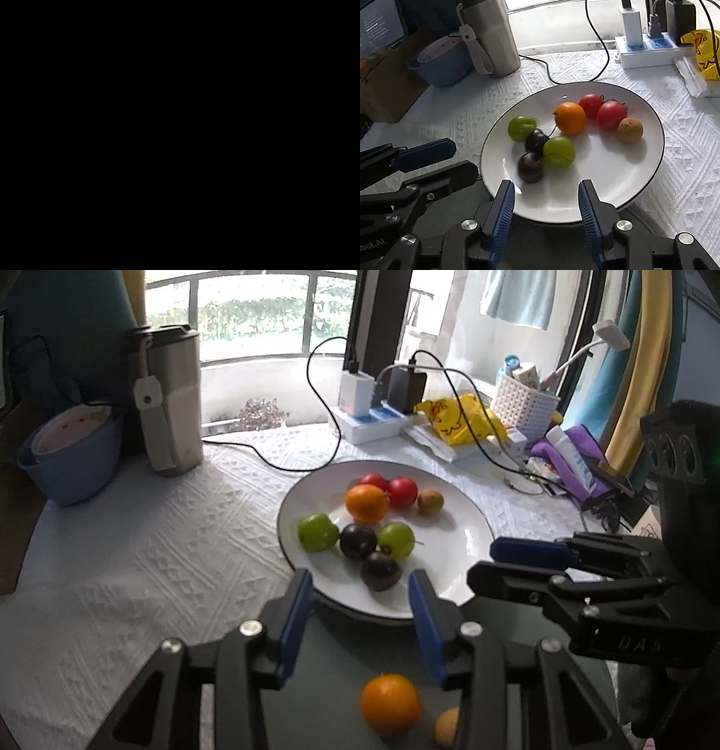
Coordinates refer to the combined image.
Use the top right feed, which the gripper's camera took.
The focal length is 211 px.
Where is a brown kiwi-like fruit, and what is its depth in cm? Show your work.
Location: (630, 129)
Opposite edges: (629, 143), (631, 117)
Size in the image = sqrt((631 - 629)**2 + (143 - 117)**2) = 26 px
Actual size ~ 2.4 cm
Distance = focal length * actual size / size in the image = 211 * 2.4 / 26 = 19.5 cm
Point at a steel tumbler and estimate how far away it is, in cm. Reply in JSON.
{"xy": [491, 33], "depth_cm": 31.8}
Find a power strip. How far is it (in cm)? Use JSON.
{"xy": [648, 52], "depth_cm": 26.9}
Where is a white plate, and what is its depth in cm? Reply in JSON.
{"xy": [634, 180], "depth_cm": 15.7}
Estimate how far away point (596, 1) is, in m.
1.431
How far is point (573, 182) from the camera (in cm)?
18.4
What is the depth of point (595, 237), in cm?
7.7
